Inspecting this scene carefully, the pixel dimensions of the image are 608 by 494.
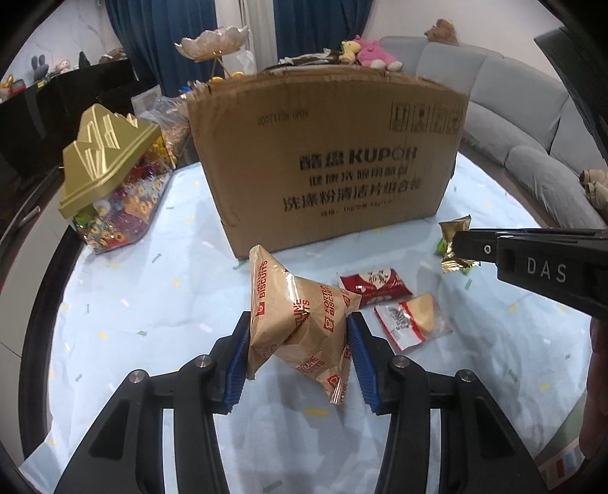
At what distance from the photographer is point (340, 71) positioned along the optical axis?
8.58 inches

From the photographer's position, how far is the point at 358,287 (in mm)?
176

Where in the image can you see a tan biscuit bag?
[301, 320]

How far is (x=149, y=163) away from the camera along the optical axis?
280 millimetres

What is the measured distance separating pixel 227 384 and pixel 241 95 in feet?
0.477

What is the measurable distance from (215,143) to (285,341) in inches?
4.88

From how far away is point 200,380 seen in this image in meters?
0.063

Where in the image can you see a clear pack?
[413,320]

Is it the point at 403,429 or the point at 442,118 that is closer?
the point at 403,429

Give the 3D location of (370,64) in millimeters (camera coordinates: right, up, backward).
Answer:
(648, 1806, -1554)

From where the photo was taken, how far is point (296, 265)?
0.700ft

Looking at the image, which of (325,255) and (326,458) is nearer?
(326,458)

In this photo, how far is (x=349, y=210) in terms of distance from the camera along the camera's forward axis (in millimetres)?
205

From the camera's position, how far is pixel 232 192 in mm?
161

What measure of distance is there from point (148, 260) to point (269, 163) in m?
0.189

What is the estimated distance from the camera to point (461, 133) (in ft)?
0.523

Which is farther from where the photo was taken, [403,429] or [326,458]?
[326,458]

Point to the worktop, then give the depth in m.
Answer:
(152, 297), 0.200 m

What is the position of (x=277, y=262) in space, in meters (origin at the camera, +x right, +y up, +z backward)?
(-0.011, -0.002, -0.110)

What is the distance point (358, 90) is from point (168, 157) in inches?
14.66
